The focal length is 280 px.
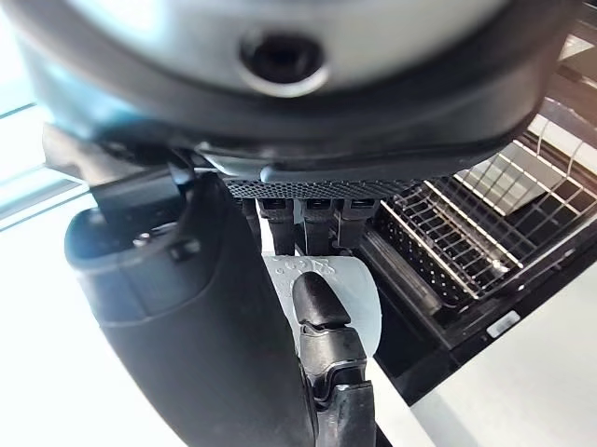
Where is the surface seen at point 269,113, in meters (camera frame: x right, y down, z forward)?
(-0.005, -0.020, 0.047)

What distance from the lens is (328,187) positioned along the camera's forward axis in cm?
9.0

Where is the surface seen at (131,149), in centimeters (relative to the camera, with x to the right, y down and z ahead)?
(-3.0, -1.6, 5.2)

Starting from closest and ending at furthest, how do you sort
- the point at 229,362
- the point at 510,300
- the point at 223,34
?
the point at 223,34
the point at 229,362
the point at 510,300

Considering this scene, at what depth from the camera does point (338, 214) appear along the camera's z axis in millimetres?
149

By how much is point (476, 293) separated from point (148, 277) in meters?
0.520

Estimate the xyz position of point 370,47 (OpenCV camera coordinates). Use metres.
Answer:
(0.011, -0.028, 0.041)

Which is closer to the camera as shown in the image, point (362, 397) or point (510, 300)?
point (362, 397)

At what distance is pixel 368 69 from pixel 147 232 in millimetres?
48

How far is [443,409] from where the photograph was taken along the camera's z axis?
367 mm

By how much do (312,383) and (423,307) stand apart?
1.218 ft

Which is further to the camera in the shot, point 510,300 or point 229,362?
point 510,300

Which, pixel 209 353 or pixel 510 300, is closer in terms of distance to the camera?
pixel 209 353

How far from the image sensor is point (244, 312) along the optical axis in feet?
0.202

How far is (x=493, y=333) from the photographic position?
0.413 meters

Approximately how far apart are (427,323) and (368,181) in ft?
1.412

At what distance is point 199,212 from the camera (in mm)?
54

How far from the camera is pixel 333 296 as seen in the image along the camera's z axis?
6.04 inches

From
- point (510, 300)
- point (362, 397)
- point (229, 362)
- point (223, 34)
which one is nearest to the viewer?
point (223, 34)

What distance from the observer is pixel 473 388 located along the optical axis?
1.235 feet

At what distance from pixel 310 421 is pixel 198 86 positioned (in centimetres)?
10.5

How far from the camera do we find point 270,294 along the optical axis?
7.2 centimetres

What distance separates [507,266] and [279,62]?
55.0cm
